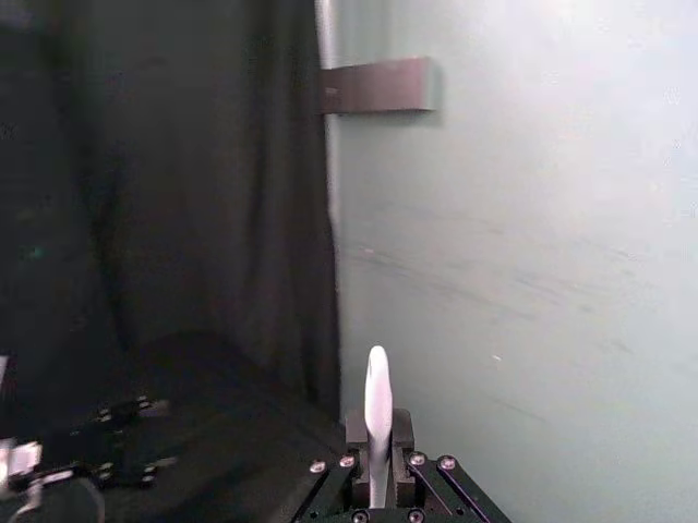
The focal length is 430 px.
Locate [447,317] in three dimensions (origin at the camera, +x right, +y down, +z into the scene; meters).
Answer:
(0.198, 0.110, 0.855)

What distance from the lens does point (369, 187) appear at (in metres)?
0.928

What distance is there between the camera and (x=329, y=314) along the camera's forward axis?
104.6cm

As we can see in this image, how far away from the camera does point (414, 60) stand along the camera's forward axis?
28.94 inches

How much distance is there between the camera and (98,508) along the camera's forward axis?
0.531 meters

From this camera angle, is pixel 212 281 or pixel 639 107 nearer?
pixel 639 107

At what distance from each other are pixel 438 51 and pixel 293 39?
31.4 cm

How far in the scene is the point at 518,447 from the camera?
806 millimetres

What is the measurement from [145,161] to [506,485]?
0.951m

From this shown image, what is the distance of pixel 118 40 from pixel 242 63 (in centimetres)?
22.2

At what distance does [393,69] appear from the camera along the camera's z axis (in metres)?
0.768

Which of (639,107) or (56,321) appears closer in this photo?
(639,107)

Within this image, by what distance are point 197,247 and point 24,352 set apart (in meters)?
0.371

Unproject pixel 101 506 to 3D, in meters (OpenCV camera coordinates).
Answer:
(-0.308, 0.305, 0.532)

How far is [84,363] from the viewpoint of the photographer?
33.90 inches

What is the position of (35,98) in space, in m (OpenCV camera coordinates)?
(-0.516, -0.271, 0.702)

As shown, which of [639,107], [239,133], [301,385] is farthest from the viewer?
[301,385]

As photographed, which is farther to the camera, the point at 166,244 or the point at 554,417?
the point at 166,244

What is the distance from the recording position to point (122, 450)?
1.545ft

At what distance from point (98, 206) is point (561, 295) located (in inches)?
32.93

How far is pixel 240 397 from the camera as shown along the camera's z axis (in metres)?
0.747

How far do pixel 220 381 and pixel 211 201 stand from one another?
377 millimetres

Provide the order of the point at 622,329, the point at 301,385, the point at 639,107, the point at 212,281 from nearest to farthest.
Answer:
the point at 639,107 → the point at 622,329 → the point at 212,281 → the point at 301,385
